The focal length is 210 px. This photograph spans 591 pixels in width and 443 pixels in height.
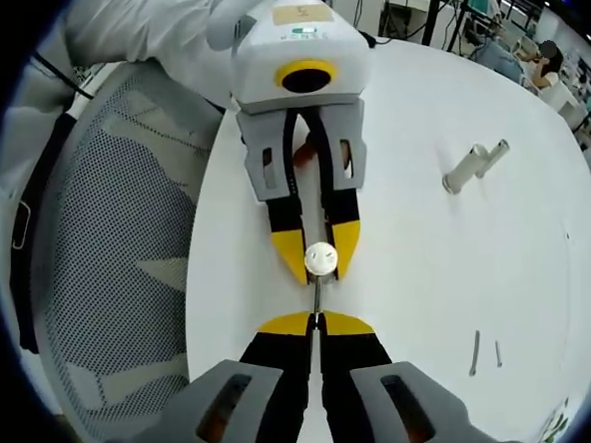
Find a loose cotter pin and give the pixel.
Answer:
(476, 350)

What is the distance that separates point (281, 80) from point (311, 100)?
43 millimetres

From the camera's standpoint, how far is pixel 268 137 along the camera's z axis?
5.03 inches

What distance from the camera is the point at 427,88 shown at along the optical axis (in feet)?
0.79

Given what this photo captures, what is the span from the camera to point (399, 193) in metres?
0.19

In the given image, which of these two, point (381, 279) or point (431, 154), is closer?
point (381, 279)

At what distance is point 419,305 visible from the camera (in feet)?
0.50

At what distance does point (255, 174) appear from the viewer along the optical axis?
136 millimetres

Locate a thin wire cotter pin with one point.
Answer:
[316, 294]

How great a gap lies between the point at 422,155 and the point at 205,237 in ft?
0.83

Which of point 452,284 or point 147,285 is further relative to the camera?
point 147,285

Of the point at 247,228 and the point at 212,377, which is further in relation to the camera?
the point at 247,228

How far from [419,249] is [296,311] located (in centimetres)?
12.3

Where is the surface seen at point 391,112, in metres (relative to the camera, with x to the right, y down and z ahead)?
(0.122, -0.142, 0.226)

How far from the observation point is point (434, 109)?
223 millimetres

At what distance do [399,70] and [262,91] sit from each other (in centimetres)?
33.0

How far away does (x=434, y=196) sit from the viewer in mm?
183

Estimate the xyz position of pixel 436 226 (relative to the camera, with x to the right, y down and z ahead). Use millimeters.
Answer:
(137, 6, 173)

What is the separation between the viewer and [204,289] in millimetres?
183
